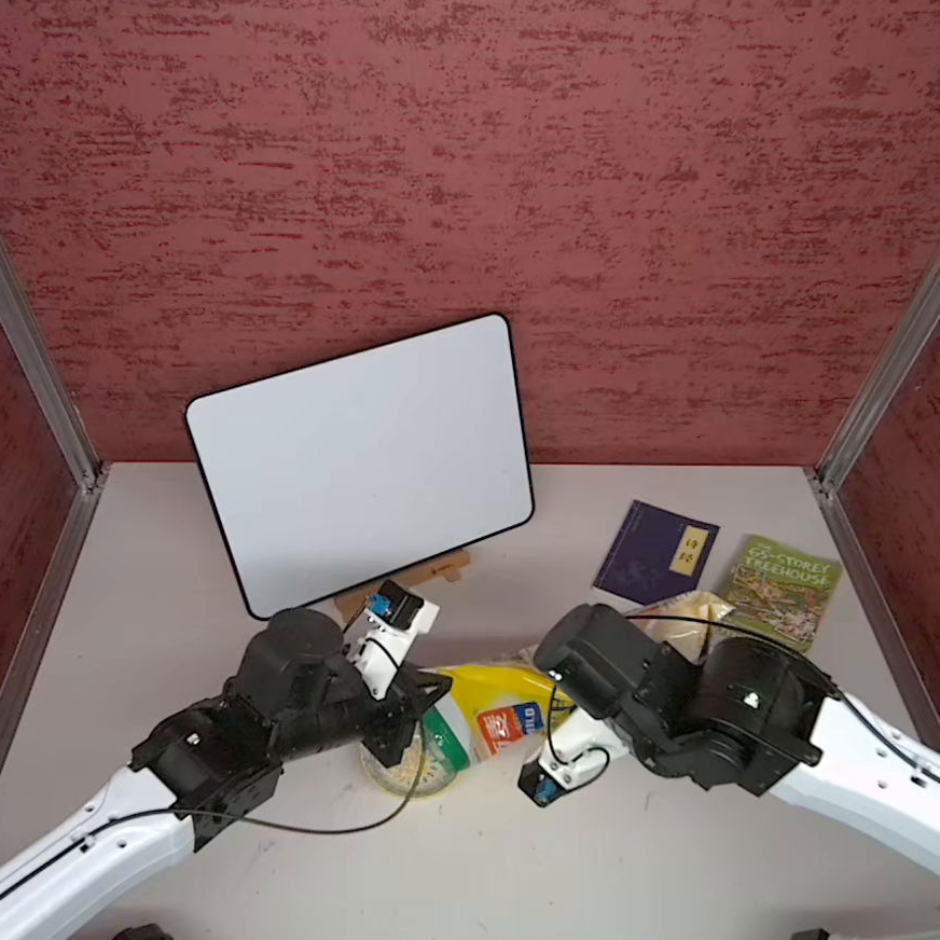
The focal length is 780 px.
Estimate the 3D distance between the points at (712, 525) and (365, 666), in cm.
70.5
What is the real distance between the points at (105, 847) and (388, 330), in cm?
77.4
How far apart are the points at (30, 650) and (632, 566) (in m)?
0.842
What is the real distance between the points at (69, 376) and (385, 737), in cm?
80.2
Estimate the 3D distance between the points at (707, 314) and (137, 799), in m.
0.922
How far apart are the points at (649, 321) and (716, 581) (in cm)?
37.2
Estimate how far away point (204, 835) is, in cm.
52.9
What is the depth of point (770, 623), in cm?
101.9
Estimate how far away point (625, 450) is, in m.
1.232
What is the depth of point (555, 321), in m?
1.063
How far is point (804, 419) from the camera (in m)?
1.199
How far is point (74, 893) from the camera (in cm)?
46.2
